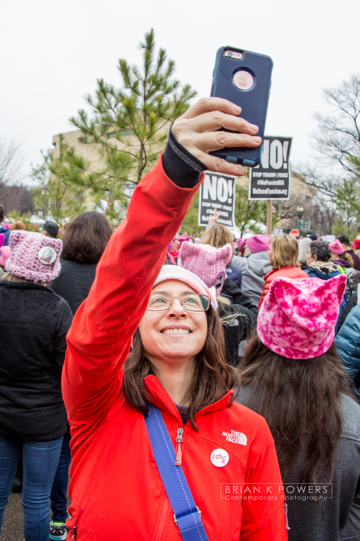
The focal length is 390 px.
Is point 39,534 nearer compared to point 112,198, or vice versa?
point 39,534

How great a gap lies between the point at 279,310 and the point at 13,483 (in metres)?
2.87

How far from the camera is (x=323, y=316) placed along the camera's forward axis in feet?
5.64

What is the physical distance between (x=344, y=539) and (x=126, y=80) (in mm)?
9476

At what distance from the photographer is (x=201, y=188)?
7539mm

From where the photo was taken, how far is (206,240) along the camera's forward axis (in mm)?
4102

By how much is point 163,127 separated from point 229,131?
10.00m

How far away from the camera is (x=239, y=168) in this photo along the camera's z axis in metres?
0.78

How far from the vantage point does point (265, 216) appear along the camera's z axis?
1928 centimetres

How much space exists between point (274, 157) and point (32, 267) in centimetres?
463

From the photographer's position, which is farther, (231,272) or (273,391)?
(231,272)

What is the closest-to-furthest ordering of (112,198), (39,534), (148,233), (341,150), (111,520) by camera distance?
(148,233)
(111,520)
(39,534)
(112,198)
(341,150)

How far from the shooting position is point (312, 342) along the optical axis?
5.79 ft

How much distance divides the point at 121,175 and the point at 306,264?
493cm

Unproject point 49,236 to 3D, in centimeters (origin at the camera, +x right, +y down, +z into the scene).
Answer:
(-174, -46, 525)

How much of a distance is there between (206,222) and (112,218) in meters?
2.83

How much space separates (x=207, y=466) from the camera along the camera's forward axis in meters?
1.27

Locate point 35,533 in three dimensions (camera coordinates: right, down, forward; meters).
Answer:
(-0.83, 1.51, 2.26)

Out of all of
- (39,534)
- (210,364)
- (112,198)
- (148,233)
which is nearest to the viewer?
(148,233)

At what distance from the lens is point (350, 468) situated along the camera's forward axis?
5.39ft

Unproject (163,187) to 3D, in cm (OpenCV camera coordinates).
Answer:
(-3, -17, 78)

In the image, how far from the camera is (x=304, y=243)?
6.17m

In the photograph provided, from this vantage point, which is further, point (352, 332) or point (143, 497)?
point (352, 332)
